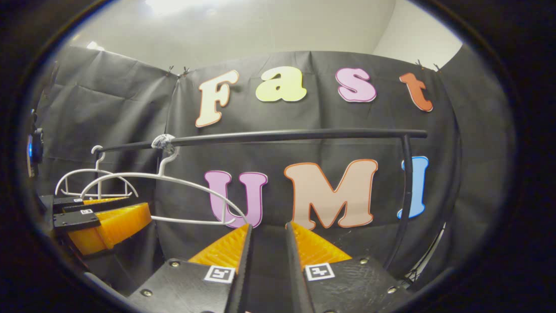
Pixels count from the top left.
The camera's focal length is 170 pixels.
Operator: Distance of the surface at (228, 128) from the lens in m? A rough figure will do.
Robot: ~0.68 meters
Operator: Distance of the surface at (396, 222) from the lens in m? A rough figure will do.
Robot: ~0.45 meters
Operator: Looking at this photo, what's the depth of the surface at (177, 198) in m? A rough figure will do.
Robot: ~0.62 meters
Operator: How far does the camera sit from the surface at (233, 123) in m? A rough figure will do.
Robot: ~0.68 meters
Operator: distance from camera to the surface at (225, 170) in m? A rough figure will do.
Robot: ~0.64 meters
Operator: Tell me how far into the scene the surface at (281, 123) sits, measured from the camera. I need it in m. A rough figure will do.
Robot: ~0.62 meters
